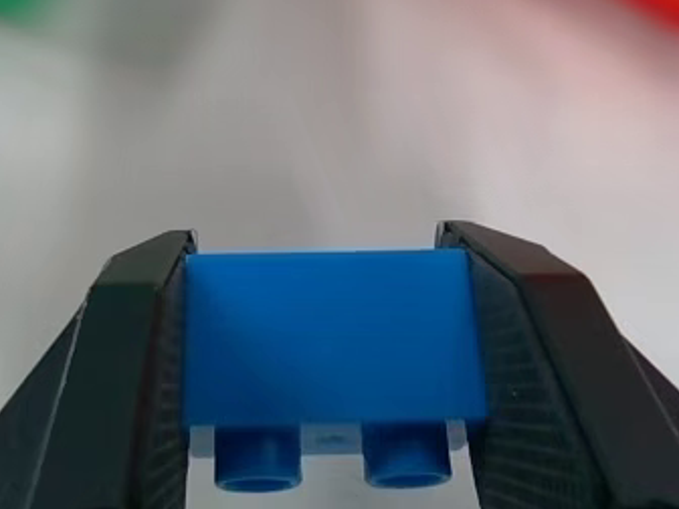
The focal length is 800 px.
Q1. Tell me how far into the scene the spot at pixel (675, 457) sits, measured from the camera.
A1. The camera is 64 mm from the spot at pixel (675, 457).

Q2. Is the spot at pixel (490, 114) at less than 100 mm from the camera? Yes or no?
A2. no

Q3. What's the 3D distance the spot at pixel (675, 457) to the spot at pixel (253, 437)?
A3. I get 41 mm.

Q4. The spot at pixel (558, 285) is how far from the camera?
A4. I'd estimate 80 mm.

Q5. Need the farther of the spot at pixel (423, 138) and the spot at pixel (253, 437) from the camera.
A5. The spot at pixel (423, 138) is further.

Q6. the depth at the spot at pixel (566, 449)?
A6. The camera is 66 mm from the spot at pixel (566, 449).

